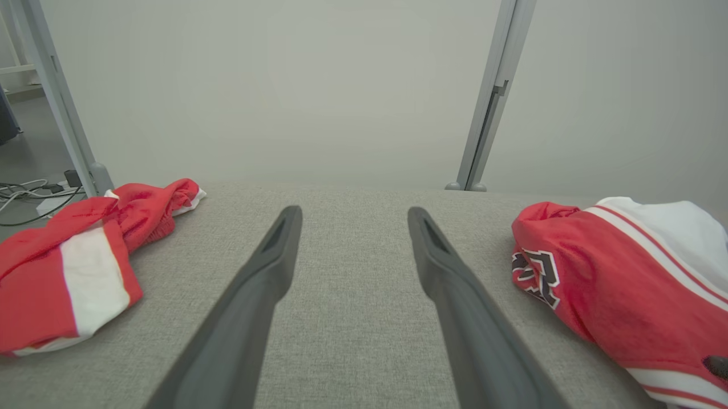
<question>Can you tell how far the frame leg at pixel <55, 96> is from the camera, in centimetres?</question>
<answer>Around 62.9 centimetres</answer>
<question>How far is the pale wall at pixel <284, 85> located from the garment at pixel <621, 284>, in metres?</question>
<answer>Around 0.655 metres</answer>
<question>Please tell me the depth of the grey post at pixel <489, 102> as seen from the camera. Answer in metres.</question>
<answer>Around 0.651 metres</answer>
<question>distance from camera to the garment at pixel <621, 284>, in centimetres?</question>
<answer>Around 18.5 centimetres</answer>
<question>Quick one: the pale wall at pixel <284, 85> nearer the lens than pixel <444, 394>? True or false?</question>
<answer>False</answer>
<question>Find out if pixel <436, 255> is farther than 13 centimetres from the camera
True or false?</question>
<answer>False</answer>
